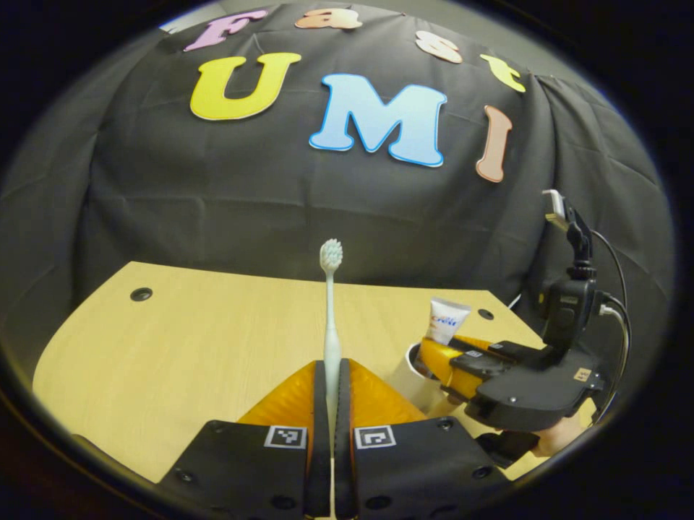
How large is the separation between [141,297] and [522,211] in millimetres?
1373

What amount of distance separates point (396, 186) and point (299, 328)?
21.28 inches

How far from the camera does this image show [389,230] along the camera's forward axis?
2.406 feet

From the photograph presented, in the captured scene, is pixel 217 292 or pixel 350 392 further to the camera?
pixel 217 292

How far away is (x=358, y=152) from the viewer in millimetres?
616

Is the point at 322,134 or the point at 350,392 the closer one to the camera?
the point at 350,392

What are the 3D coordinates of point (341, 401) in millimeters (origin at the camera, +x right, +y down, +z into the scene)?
(-1, 75, 89)

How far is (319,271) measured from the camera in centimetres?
75.8

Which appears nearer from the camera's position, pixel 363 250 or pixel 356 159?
pixel 356 159

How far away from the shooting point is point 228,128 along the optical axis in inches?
20.16

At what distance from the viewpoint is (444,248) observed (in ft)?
2.595

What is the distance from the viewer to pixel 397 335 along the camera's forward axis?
49.4 centimetres

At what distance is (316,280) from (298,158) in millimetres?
448

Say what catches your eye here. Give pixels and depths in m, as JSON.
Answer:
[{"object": "wooden desktop", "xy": [194, 347], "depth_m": 0.327}]

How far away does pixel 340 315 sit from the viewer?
53.2 centimetres

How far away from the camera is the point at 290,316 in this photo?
19.31 inches

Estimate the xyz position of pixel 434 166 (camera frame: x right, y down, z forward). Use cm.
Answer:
(28.8, -34.5, 66.0)

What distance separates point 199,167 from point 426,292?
85.4cm
